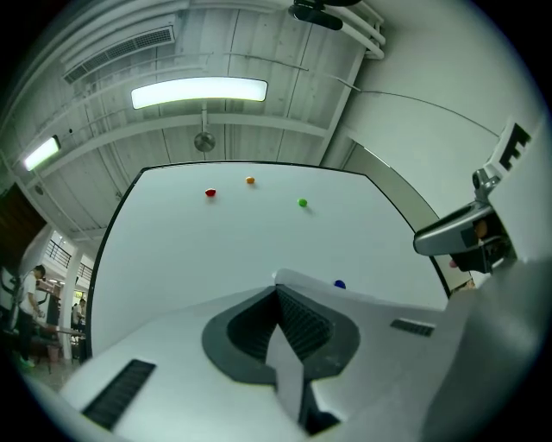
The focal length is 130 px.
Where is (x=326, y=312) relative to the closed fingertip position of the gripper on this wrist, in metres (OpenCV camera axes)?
(0.022, 0.001, -0.046)

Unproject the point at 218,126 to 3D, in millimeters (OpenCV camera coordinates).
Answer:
(-646, -1059, 1210)

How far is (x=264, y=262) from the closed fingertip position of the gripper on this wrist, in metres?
0.159

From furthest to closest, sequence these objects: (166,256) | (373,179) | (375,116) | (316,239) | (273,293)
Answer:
(373,179) > (375,116) > (316,239) > (166,256) > (273,293)

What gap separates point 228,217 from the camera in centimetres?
31.7

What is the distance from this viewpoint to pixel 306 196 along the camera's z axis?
1.429 feet

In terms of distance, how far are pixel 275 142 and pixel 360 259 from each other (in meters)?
1.727

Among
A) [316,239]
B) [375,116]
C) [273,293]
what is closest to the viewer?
[273,293]

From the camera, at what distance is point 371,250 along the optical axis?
0.341 m

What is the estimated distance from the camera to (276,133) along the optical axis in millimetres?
1486

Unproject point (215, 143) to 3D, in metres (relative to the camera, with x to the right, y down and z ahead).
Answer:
(-0.577, -0.728, 1.066)

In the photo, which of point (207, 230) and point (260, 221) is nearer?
point (207, 230)

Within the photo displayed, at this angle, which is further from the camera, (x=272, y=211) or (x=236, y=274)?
(x=272, y=211)

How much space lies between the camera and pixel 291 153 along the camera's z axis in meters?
1.765

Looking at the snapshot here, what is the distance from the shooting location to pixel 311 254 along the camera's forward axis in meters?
0.295

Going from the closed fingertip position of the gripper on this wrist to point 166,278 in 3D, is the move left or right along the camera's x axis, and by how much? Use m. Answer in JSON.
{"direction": "left", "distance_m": 0.218}

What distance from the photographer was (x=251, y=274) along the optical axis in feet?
0.789

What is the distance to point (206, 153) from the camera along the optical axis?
1398 millimetres

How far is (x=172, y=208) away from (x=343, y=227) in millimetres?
498

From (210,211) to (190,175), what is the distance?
19.5 centimetres

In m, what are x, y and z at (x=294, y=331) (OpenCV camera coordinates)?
(0.014, 0.082, 0.077)

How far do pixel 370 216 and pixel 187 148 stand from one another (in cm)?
183.2

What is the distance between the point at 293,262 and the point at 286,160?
185.9 cm

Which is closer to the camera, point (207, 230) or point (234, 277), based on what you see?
point (234, 277)

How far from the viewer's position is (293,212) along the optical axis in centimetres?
37.0

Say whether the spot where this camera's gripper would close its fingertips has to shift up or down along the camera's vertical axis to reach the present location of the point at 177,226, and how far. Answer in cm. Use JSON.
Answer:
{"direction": "up", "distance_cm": 3.8}

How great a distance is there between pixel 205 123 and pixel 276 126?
728mm
